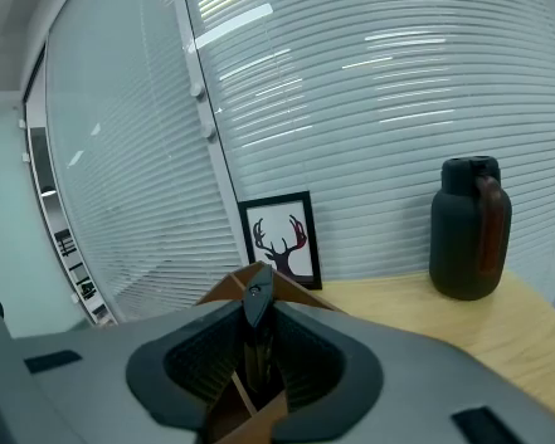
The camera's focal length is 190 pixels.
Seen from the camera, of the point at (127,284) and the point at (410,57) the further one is the point at (127,284).
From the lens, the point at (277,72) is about 13 inches away.
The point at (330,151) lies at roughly 14 inches from the camera.
